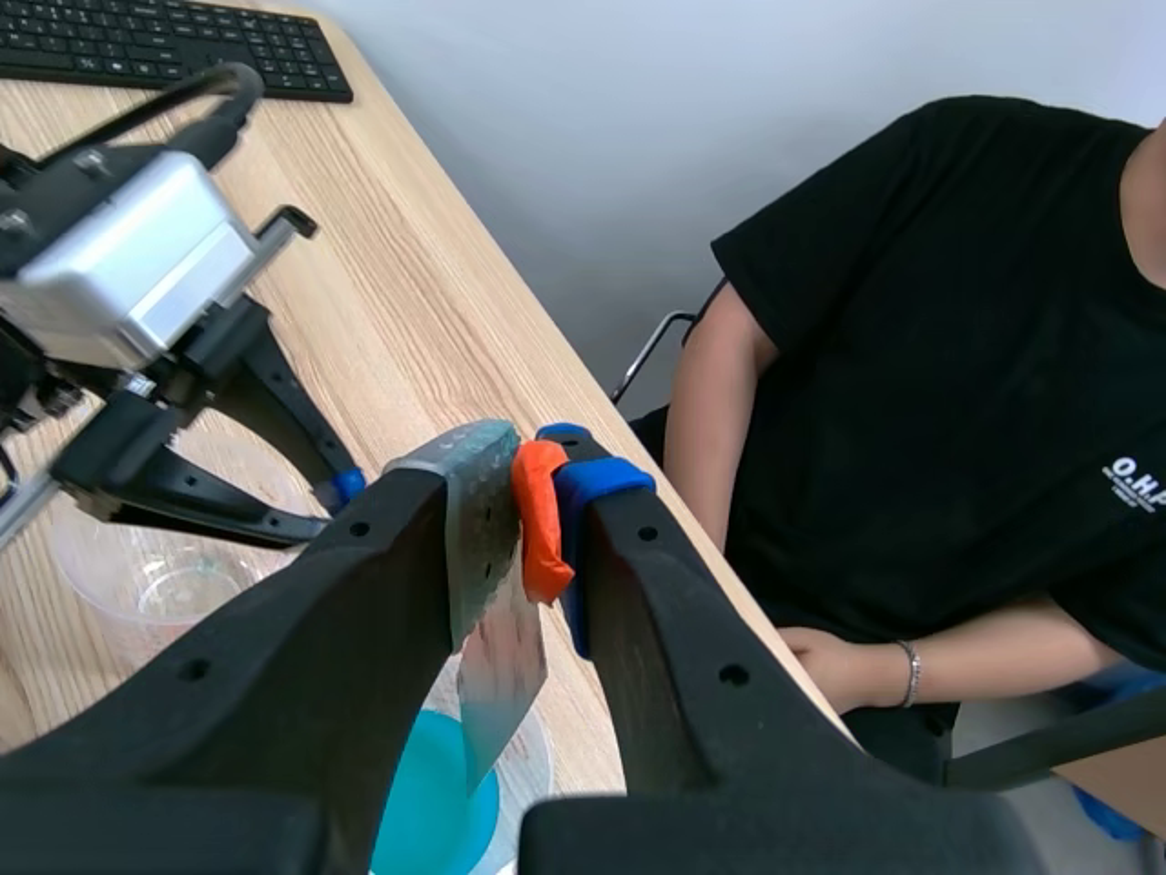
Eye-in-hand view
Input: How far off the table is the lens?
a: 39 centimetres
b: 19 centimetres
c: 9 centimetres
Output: a
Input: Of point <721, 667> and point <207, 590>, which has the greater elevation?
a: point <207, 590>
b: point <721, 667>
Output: b
